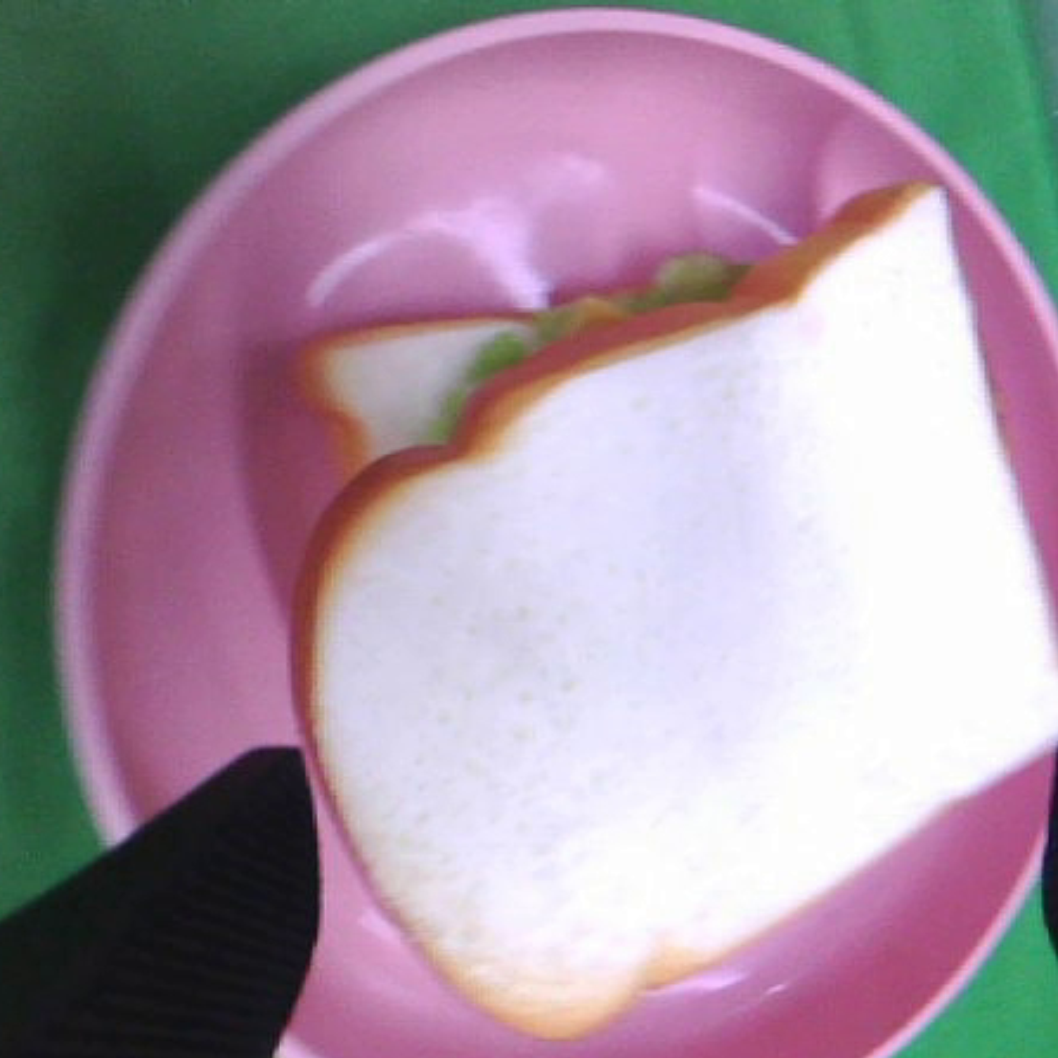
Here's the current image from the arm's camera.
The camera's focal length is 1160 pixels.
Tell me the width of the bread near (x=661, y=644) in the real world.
~122 mm
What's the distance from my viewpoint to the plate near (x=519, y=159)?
~211 mm
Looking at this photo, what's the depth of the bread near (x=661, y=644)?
~179 mm
